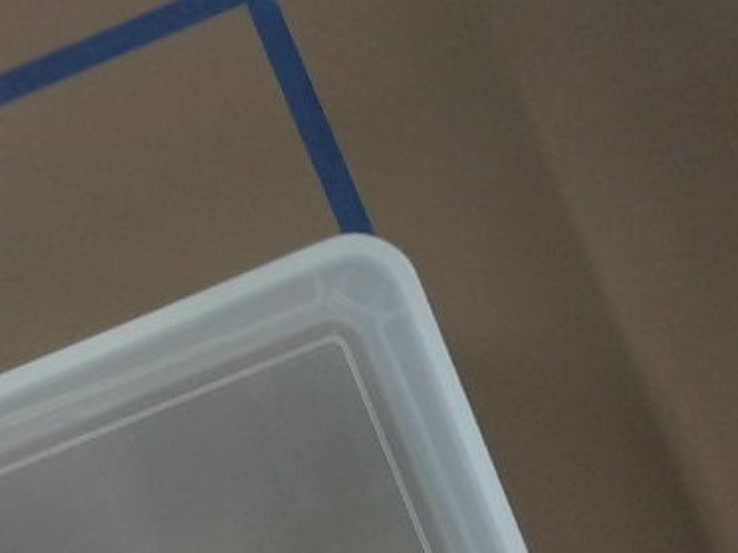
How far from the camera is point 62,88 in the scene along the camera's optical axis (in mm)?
297

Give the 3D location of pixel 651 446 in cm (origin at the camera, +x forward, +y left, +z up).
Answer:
(29.8, -8.9, -5.4)

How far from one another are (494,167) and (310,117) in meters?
0.062

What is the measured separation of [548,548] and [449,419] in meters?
0.114

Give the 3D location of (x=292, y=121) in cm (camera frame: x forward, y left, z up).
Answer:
(30.0, 2.5, 5.0)

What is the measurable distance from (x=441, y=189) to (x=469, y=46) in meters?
0.048

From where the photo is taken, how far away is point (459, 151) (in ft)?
0.993

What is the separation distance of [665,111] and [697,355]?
79 millimetres

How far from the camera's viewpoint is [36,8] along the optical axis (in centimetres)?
29.9

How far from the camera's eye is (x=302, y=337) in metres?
0.293

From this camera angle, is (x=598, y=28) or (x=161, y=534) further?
(x=598, y=28)

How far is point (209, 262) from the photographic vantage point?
0.296m

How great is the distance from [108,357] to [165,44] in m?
0.133

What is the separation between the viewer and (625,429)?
29.8cm

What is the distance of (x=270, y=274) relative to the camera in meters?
0.195

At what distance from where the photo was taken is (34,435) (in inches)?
11.25

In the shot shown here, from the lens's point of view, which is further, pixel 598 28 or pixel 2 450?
pixel 598 28

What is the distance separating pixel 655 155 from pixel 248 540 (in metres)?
0.179

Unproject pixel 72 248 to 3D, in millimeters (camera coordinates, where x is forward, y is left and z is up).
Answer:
(294, 96, 9)

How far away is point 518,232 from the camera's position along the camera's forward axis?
0.302 meters
